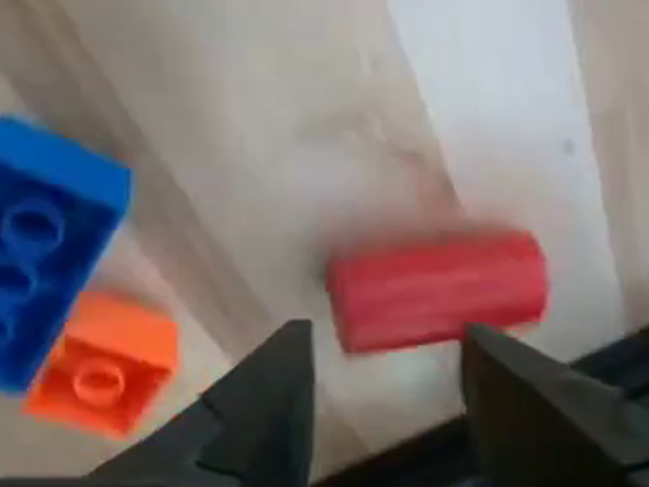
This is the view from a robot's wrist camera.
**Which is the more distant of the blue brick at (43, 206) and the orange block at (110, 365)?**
The orange block is the more distant one.

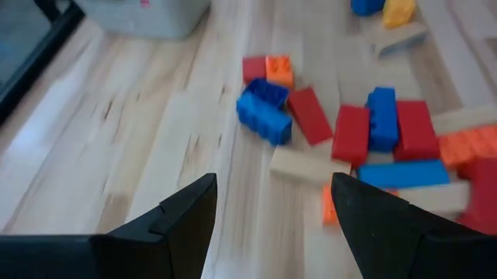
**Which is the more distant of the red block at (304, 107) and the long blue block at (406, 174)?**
The red block is the more distant one.

